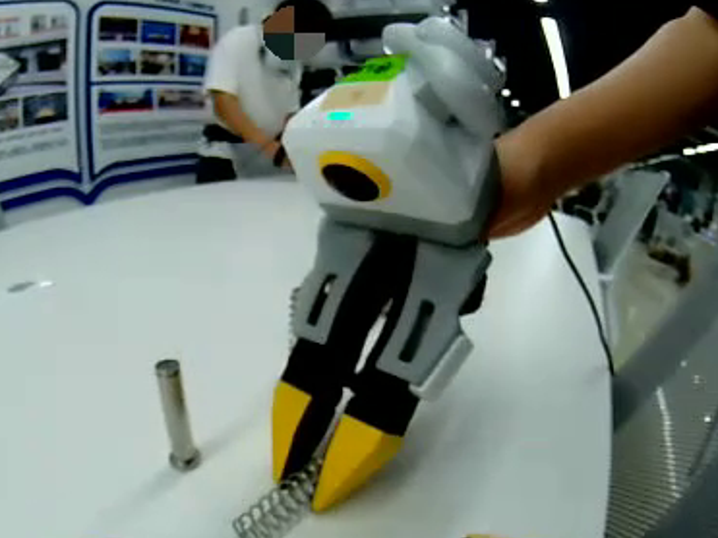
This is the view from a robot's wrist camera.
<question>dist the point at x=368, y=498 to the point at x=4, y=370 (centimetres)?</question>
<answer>28.3cm</answer>
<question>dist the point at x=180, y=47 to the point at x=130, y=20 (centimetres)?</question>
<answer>41.0cm</answer>
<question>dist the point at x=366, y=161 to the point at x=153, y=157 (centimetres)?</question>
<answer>253.8cm</answer>
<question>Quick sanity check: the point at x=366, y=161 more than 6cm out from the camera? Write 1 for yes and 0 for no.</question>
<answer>1</answer>
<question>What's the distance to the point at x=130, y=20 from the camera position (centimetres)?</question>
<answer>184.9cm</answer>
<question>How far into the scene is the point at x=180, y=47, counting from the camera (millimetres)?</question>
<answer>2209mm</answer>
